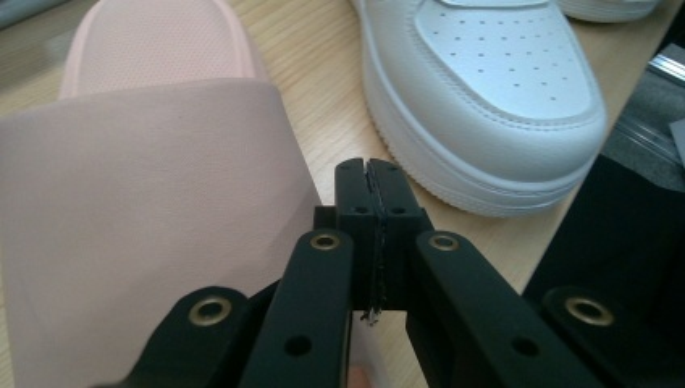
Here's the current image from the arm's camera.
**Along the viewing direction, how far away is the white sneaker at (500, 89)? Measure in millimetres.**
132

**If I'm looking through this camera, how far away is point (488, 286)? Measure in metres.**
0.062

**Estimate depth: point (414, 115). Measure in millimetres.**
154

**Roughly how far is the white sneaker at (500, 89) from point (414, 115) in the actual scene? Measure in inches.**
1.4

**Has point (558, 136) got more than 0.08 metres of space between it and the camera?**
Yes

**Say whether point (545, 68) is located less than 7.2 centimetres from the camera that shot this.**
No

